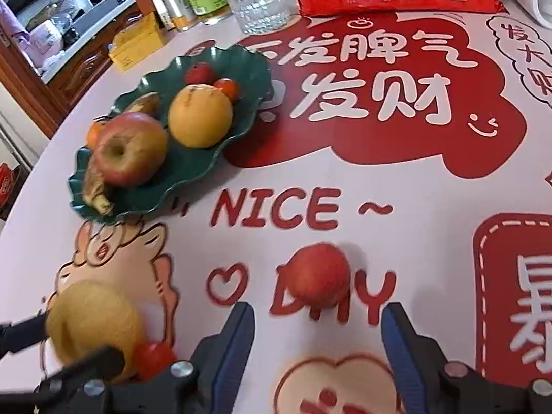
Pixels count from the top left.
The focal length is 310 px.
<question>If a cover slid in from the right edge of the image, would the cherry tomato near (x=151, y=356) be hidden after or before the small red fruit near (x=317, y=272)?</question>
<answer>after</answer>
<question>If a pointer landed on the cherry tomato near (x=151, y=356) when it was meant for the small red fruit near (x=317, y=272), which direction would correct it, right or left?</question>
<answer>right</answer>
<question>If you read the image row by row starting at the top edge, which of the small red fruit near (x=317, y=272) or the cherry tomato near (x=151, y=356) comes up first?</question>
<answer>the small red fruit</answer>
